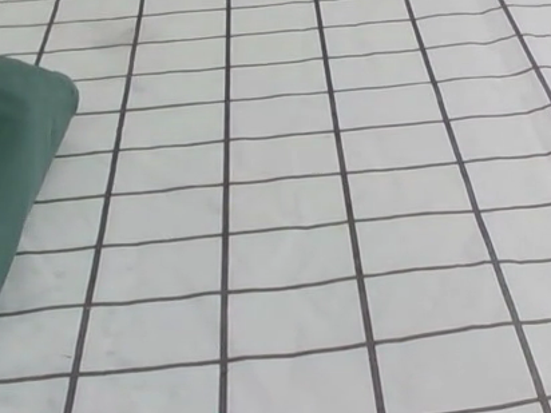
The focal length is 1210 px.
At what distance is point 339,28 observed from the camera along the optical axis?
24.72 inches

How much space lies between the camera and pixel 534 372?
37.1cm

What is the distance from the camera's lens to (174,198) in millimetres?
487

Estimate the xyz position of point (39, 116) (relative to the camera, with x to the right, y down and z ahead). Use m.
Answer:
(-0.092, -0.035, 0.486)

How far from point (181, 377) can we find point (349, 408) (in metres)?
0.057

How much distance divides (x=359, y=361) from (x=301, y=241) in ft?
0.254

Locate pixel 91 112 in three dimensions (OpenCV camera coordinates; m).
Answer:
(-0.084, -0.042, 0.563)

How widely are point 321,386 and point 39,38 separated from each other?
0.338 metres

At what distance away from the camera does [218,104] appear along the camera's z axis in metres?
0.561

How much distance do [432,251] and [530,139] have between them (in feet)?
0.317

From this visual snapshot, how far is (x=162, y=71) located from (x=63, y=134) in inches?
2.95

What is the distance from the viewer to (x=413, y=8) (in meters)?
0.643

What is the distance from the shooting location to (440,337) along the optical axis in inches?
15.44

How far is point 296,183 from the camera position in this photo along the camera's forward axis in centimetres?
49.0

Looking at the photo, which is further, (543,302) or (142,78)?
(142,78)

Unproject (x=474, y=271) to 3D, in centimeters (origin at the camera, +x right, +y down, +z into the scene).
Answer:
(7.0, 2.3, 42.2)

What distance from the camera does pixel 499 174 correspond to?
0.483 metres

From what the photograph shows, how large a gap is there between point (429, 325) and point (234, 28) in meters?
0.285

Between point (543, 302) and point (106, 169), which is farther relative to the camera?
point (106, 169)

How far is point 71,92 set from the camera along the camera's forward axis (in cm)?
52.8
